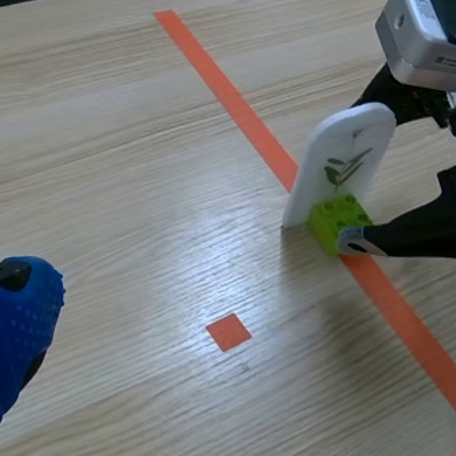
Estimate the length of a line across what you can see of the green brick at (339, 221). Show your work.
Real size ≈ 3.6 cm
Opposite edges: (317, 238), (360, 205)
Size in pixels = √((360 − 317)² + (238 − 205)²) = 54 px
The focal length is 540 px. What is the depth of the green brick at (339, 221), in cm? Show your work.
Distance = focal length × real size / size in pixels = 540 × 3.6 / 54 = 36.0 cm
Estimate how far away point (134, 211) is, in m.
0.364
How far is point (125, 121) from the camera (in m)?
0.410
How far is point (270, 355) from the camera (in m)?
0.313
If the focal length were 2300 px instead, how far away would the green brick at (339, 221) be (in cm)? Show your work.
Distance = focal length × real size / size in pixels = 2300 × 3.6 / 54 = 153.3 cm
